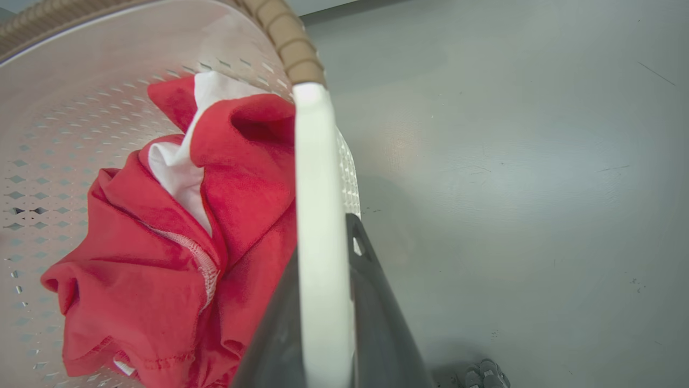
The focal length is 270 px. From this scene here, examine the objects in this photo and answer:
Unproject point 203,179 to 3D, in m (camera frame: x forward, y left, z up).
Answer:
(0.166, 0.088, 0.022)

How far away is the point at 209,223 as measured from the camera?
0.16 meters

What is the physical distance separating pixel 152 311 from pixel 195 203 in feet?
0.21

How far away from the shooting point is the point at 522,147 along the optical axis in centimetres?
30.8

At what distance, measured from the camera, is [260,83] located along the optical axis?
16.3cm

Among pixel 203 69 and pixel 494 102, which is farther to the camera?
pixel 494 102

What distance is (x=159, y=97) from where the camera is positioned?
6.65 inches

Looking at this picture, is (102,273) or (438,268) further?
(438,268)

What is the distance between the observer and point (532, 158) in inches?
12.13

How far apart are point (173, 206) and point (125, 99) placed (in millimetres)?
104

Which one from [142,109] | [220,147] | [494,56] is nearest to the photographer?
[220,147]

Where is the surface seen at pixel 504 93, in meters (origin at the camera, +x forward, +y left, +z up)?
(0.304, -0.185, 0.140)

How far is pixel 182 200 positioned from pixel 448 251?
290mm

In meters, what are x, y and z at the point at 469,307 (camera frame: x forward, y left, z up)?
(0.331, -0.156, -0.117)

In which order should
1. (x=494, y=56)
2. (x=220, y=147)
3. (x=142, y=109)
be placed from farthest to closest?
1. (x=494, y=56)
2. (x=142, y=109)
3. (x=220, y=147)

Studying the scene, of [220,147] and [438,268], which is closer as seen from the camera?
[220,147]

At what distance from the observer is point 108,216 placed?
16.5 centimetres

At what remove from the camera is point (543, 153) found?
307 mm

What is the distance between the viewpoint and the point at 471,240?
324 mm

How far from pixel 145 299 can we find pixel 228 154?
0.09m

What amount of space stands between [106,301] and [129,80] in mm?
144

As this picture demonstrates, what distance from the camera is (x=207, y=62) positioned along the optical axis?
161mm

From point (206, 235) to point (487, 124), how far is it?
0.32m
